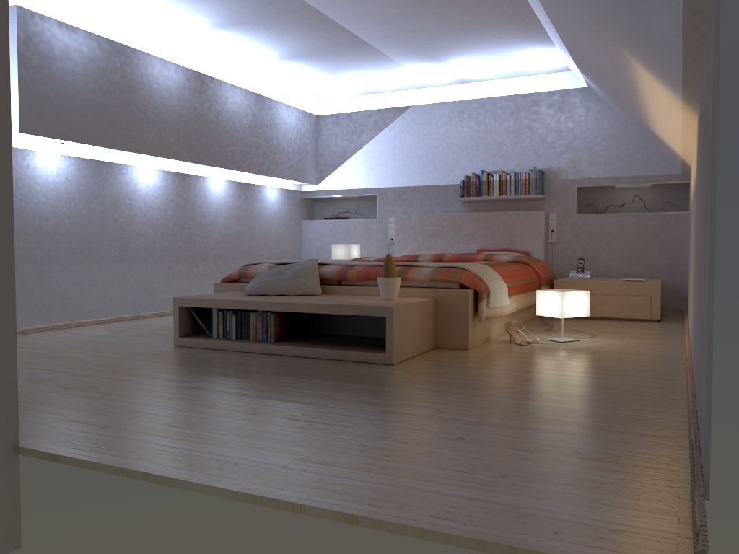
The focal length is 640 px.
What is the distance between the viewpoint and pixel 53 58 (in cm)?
445

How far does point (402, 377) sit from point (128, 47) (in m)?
3.69

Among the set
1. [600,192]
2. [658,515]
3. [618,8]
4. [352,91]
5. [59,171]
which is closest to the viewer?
[658,515]

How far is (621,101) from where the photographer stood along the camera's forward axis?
510 cm

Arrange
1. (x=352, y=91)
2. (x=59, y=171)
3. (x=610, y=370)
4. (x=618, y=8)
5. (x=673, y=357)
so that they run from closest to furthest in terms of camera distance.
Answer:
(x=618, y=8)
(x=610, y=370)
(x=673, y=357)
(x=59, y=171)
(x=352, y=91)

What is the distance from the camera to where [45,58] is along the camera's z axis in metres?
4.40

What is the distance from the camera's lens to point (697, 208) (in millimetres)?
2716

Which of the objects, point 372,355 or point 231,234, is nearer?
point 372,355

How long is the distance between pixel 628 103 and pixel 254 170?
11.8 ft

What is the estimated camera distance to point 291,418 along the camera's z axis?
2.30m

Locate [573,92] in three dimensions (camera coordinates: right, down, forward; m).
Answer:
(2.04, -1.84, 6.39)

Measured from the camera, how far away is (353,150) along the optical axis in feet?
24.6

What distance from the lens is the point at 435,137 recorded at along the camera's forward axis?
704 cm

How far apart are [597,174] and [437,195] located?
1.68 meters

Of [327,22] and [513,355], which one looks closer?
[513,355]

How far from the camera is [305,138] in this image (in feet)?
24.4

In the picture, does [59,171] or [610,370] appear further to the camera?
[59,171]

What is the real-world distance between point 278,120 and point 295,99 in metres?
0.46

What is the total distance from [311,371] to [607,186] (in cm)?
448

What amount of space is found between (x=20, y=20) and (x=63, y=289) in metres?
1.89

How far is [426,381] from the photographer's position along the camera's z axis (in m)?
2.91

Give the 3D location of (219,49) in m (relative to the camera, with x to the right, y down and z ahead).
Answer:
(-1.34, -2.03, 5.70)

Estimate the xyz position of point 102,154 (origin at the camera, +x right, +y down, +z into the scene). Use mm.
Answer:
(-2135, -985, 5123)
